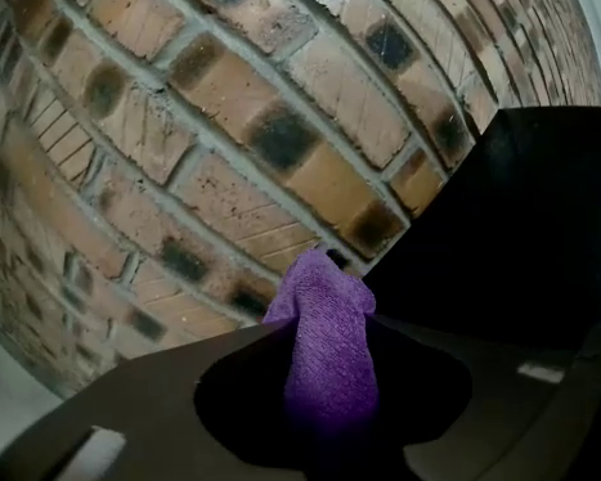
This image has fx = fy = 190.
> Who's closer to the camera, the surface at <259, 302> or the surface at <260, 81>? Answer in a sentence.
That's the surface at <260, 81>.
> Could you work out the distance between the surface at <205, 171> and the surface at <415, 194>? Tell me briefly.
7.0 inches
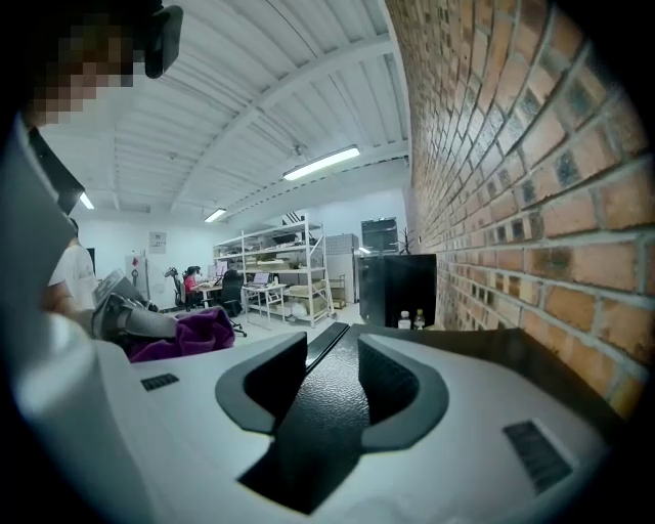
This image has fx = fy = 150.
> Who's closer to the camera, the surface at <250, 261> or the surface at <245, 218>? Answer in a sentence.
That's the surface at <250, 261>.
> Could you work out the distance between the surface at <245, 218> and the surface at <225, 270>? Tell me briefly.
65.8 inches
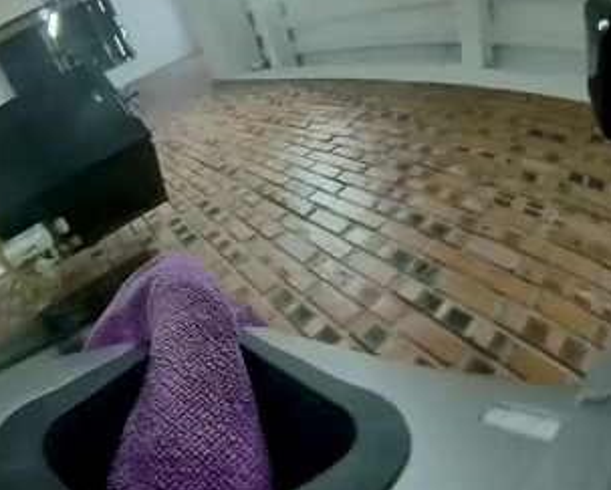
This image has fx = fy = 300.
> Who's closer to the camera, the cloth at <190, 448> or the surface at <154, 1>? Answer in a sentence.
That's the cloth at <190, 448>.
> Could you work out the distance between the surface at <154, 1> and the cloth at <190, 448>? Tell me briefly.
153.1 inches
